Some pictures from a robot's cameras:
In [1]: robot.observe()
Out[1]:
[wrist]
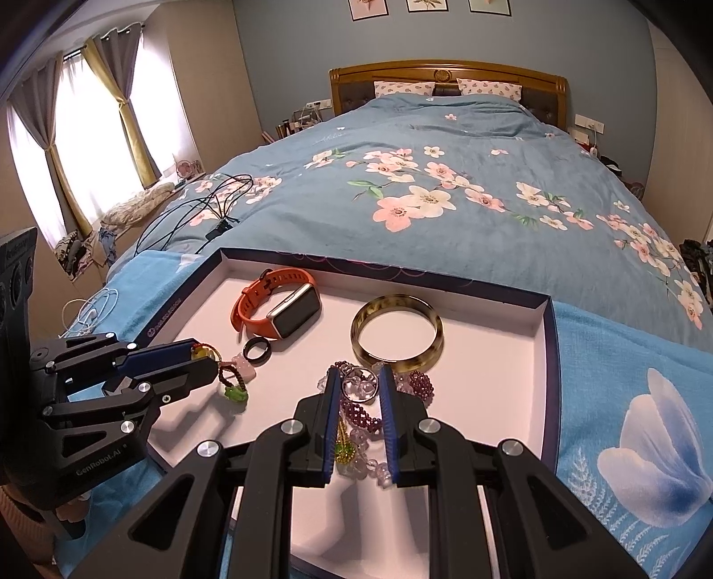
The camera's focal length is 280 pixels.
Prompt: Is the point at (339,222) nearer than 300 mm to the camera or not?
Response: no

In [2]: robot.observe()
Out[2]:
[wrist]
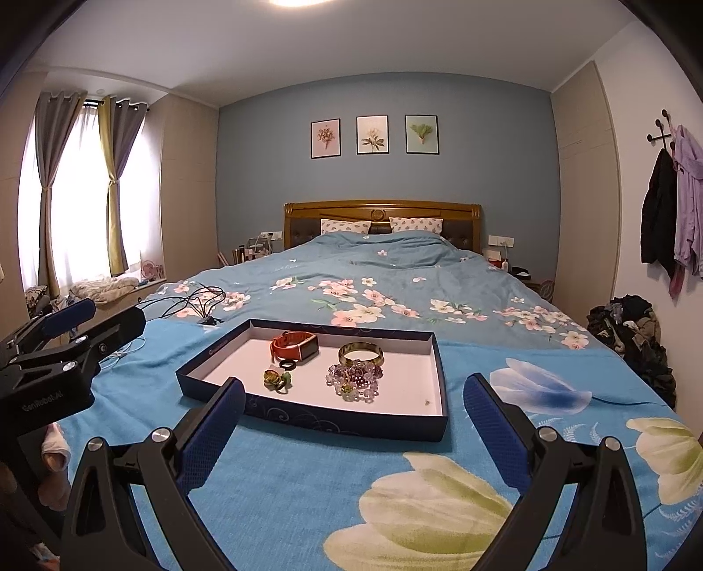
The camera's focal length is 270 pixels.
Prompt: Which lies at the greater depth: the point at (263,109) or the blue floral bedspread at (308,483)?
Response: the point at (263,109)

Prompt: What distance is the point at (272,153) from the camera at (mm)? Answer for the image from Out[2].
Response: around 2367 mm

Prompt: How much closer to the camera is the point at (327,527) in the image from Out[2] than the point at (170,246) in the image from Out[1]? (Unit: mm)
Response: 464 mm

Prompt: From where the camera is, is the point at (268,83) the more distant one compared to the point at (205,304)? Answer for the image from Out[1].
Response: yes

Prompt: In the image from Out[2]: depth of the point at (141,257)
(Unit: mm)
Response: around 2130 mm

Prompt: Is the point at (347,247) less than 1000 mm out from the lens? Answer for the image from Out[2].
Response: no

